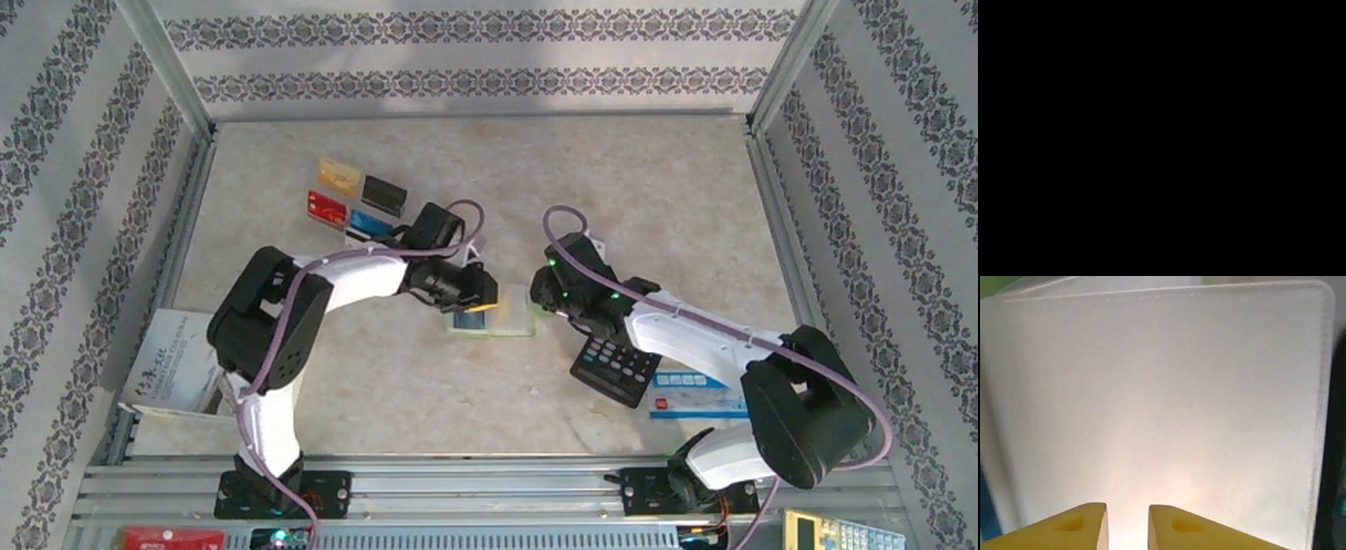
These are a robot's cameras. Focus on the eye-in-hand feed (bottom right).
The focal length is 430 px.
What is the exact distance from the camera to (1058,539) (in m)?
0.075

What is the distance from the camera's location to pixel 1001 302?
0.083 m

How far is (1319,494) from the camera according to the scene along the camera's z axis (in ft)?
0.771

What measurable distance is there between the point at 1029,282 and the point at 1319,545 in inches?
7.95

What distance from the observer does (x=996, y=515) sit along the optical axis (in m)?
0.098

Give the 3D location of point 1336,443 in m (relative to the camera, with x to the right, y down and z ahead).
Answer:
(0.089, 0.015, 0.232)

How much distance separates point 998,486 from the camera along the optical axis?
3.80 inches

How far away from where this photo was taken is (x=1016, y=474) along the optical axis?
9.8 cm

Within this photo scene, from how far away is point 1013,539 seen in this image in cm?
7.4

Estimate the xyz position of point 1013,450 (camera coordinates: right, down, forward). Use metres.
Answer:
(-0.033, 0.008, 0.094)

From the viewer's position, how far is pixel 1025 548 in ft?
0.235

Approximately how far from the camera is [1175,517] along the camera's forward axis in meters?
0.086

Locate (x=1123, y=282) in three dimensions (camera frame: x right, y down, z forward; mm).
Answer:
(-10, -33, 108)
